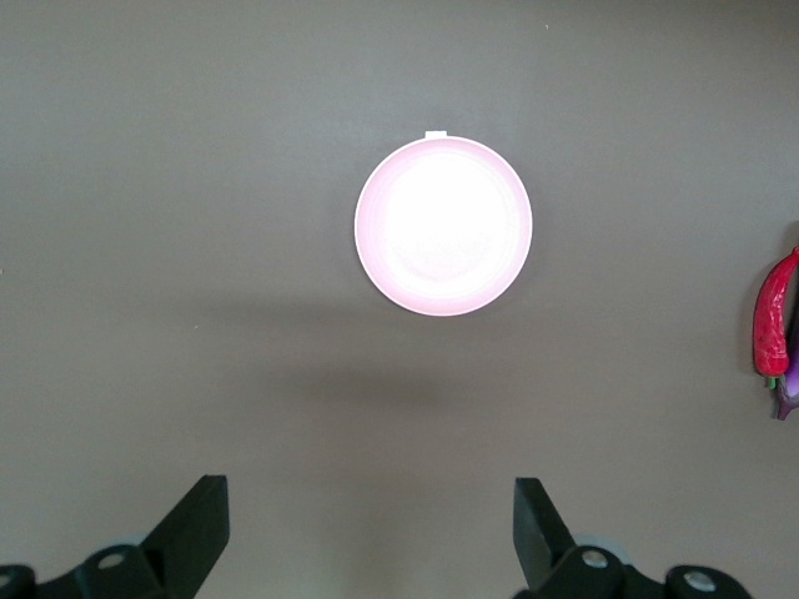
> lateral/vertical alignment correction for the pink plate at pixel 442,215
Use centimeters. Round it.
Right by 5 centimetres and up by 13 centimetres.
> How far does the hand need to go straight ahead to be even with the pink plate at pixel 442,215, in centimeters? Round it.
40 centimetres.
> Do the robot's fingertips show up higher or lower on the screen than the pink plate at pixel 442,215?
Lower.
